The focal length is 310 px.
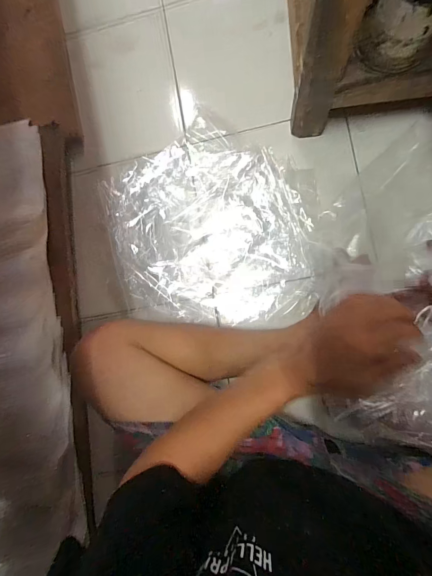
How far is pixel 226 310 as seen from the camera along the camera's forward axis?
580mm

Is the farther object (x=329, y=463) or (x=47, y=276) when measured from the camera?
(x=47, y=276)

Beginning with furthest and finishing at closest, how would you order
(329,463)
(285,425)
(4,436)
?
(4,436) > (285,425) > (329,463)

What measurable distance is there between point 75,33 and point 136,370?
2.257 ft

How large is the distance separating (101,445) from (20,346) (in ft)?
0.796

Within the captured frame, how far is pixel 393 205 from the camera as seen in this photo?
1.743 ft

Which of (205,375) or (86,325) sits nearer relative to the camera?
(205,375)

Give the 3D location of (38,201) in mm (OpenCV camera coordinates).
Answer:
(-331, -162, 584)

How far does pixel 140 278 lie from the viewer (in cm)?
57.7

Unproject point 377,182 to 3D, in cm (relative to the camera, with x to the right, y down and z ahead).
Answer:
(28.0, -18.2, 54.1)

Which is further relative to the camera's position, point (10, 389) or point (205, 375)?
point (10, 389)

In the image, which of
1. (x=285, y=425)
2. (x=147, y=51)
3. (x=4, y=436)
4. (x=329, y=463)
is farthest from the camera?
(x=147, y=51)

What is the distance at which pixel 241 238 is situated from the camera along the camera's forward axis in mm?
580

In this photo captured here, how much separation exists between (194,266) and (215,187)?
0.154 meters

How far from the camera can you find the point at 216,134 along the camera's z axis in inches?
23.28

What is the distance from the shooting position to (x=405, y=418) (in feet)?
1.316

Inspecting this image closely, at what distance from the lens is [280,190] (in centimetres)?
56.2

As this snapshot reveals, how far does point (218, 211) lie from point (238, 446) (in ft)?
1.291

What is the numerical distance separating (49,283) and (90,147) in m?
0.286

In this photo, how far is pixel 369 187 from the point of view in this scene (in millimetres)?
551

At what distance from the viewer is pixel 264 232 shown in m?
0.572

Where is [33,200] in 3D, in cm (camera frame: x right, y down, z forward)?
(-34.0, -16.2, 58.1)

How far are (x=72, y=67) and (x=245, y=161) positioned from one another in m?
0.413
